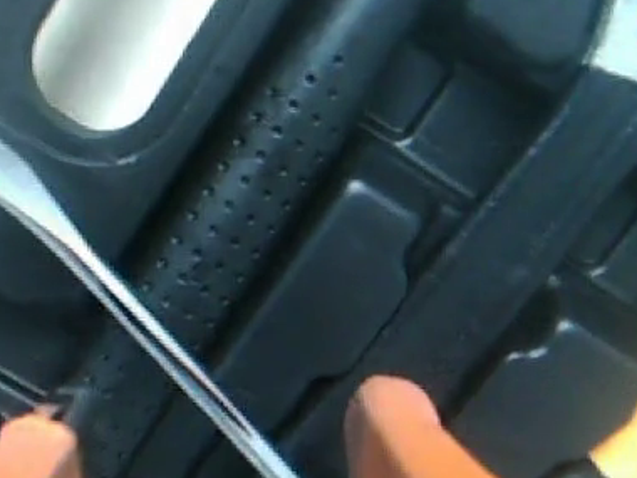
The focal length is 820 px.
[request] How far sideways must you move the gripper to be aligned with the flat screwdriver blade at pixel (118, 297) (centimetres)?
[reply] left: 1.8 centimetres
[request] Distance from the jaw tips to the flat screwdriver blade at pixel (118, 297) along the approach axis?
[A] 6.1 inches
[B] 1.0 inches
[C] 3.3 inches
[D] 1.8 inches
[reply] [B] 1.0 inches
